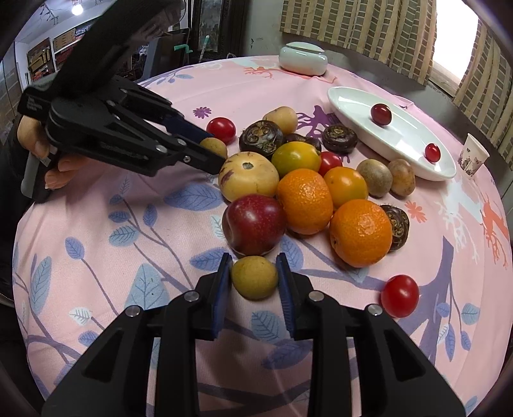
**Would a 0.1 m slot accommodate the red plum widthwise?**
Yes.

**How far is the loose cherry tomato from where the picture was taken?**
Depth: 0.094 m.

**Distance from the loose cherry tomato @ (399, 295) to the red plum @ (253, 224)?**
approx 0.108 m

